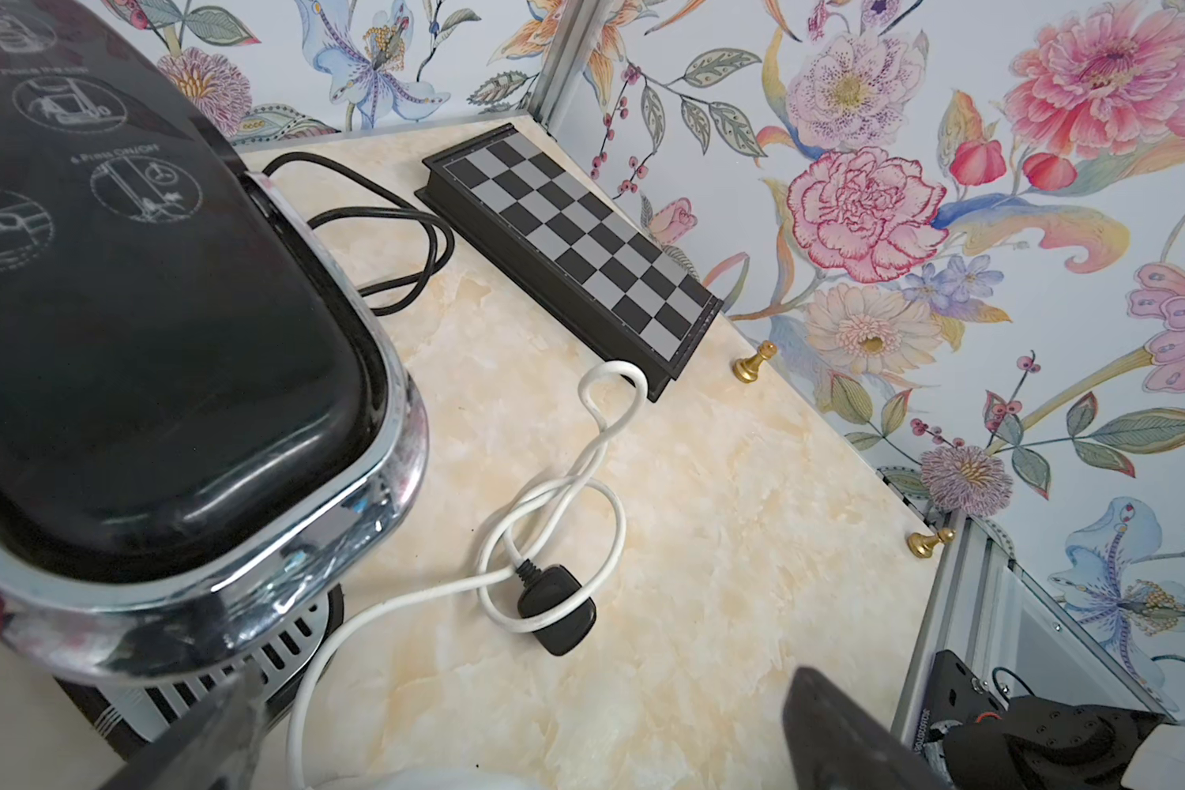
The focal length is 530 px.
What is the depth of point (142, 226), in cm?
12.1
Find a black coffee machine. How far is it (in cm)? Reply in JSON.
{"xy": [85, 355], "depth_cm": 10.4}
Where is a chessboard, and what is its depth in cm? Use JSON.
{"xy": [559, 239], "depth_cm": 53.8}
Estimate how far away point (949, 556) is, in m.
0.574
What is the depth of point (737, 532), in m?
0.472
